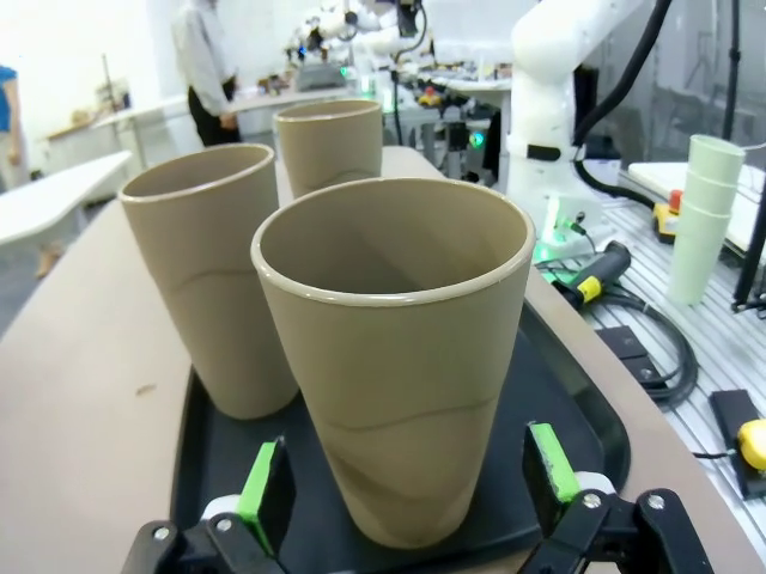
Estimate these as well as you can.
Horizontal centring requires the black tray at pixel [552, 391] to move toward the left.
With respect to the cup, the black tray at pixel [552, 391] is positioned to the right in the frame.
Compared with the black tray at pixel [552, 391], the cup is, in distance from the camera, closer.
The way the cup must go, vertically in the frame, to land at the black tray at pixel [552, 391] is down.
